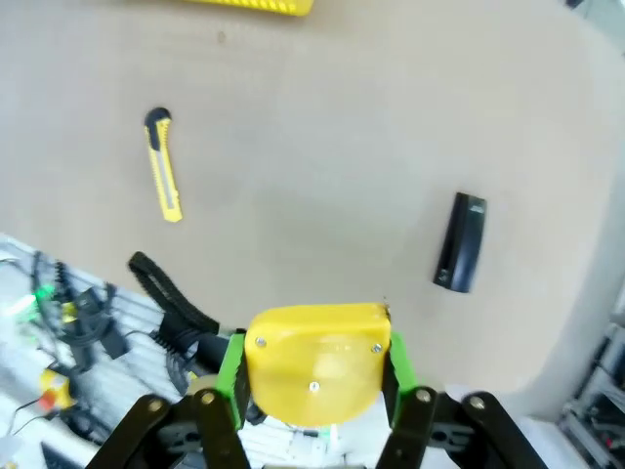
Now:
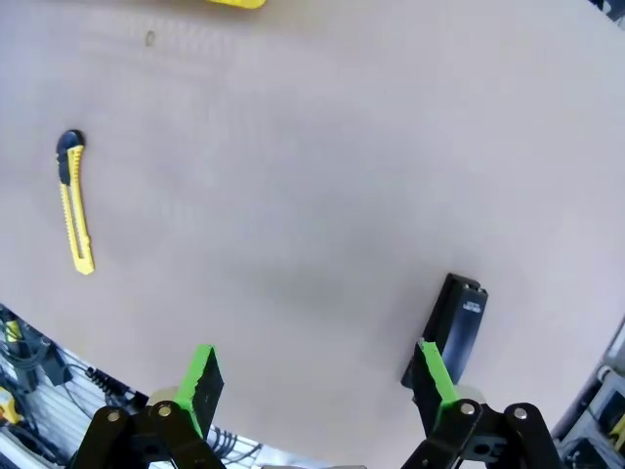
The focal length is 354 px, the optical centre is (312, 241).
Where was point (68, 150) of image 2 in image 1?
[157, 123]
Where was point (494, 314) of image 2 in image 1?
[497, 223]
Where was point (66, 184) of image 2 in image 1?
[156, 150]
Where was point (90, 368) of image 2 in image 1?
[153, 331]
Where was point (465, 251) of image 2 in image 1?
[466, 175]
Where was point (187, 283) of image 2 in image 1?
[264, 217]
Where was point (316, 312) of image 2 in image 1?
[365, 228]
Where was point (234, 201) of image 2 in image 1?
[299, 151]
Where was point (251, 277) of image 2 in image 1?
[315, 206]
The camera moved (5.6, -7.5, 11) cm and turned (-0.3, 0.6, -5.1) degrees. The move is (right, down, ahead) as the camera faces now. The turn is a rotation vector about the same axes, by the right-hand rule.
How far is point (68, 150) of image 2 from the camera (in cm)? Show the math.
Same point in image 1: (157, 123)
Lens distortion: too large to triangulate
Estimated depth ≈ 27.8 cm
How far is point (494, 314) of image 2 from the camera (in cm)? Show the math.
Same point in image 1: (497, 223)
Lens distortion: too large to triangulate
Estimated depth ≈ 30.5 cm
